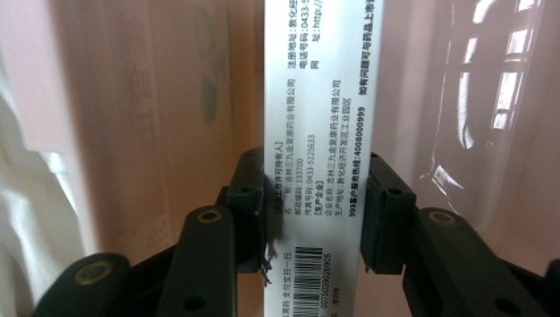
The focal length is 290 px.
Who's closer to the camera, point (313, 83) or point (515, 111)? Point (313, 83).
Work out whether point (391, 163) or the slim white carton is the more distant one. Point (391, 163).
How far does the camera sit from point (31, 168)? Approximately 0.165 meters.
